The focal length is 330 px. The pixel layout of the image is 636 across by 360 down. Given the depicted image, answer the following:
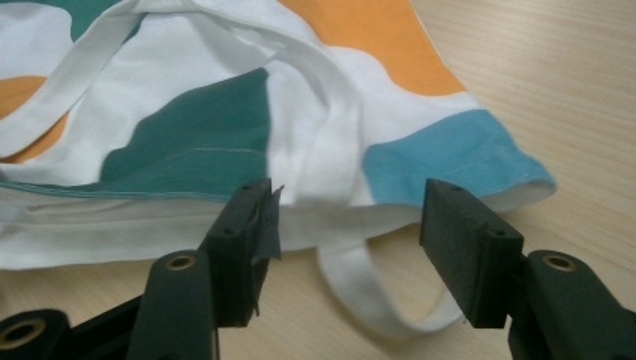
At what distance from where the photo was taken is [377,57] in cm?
24.1

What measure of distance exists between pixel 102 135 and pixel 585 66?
357 millimetres

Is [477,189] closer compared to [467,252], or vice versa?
[467,252]

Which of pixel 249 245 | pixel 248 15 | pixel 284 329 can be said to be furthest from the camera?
pixel 248 15

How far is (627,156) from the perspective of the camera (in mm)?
203

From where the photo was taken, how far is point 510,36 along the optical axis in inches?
11.04

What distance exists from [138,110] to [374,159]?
0.161 m

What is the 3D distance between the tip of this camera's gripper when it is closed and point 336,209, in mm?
52

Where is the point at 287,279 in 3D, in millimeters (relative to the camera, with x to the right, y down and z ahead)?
(-16, 54, 177)

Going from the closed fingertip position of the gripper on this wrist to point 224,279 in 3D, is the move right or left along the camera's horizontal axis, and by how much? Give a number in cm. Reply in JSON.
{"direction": "left", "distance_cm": 2.9}

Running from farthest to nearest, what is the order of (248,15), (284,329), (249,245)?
(248,15)
(284,329)
(249,245)

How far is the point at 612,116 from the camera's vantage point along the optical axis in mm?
222

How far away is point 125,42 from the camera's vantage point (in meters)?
0.241

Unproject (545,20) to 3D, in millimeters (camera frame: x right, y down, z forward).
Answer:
(204, -143, 290)

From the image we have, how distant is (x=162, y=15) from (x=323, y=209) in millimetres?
199

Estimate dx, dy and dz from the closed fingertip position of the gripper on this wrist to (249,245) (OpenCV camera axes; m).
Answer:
(-0.024, 0.008, -0.039)

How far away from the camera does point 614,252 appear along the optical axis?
170 mm

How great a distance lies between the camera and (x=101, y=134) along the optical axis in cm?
21.3

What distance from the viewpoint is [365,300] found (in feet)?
0.533

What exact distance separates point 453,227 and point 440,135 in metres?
0.117

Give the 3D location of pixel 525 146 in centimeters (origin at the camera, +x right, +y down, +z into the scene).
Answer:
(13.7, -2.2, 21.4)

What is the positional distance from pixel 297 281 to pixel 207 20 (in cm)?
19.1

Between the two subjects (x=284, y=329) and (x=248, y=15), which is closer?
(x=284, y=329)

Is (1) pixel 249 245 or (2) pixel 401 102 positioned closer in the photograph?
(1) pixel 249 245

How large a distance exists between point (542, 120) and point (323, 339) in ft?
0.672

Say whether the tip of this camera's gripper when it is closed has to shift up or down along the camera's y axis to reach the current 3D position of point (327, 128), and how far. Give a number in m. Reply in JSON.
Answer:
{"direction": "up", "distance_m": 0.034}

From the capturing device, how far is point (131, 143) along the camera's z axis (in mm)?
201
